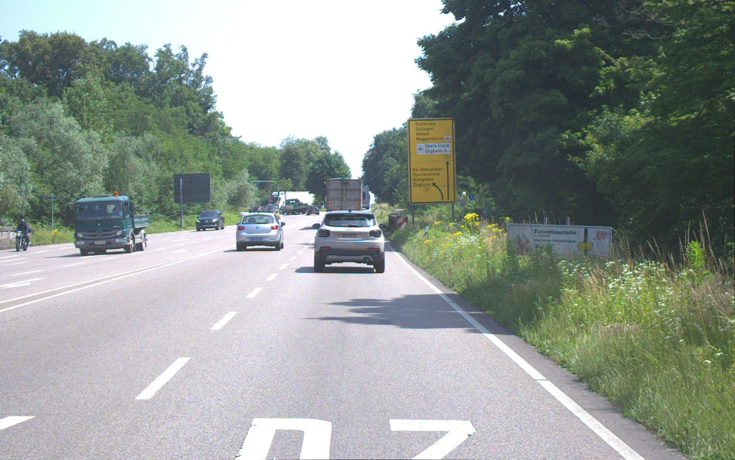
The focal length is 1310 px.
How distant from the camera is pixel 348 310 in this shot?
19.6 metres

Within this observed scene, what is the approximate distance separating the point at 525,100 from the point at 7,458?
44350mm

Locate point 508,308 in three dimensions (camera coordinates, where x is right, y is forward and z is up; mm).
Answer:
(2096, 19168, -1200)

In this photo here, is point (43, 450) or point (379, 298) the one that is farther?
point (379, 298)

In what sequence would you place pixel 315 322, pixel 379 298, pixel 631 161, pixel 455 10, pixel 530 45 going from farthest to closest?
pixel 455 10, pixel 530 45, pixel 631 161, pixel 379 298, pixel 315 322

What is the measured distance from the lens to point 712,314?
11.8 meters

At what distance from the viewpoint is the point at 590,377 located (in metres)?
11.7

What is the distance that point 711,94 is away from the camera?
34533mm

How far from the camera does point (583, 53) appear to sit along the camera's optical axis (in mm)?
51304

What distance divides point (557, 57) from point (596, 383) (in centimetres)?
4005

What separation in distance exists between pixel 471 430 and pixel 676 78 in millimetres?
30074

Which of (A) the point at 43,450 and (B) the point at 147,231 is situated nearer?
(A) the point at 43,450

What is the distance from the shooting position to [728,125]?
3577 centimetres

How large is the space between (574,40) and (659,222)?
29.4 feet

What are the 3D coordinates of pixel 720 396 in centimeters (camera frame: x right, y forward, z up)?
(231, 854, -110)

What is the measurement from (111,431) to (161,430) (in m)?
0.34

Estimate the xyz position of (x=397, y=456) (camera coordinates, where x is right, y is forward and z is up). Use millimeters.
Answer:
(205, 8212, -1436)

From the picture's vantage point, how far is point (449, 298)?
22463mm

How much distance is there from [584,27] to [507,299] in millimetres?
33766

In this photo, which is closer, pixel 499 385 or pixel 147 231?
pixel 499 385

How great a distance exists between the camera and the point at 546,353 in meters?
14.1

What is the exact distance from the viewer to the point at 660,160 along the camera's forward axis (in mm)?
35412

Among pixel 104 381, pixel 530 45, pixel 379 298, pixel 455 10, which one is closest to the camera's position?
pixel 104 381
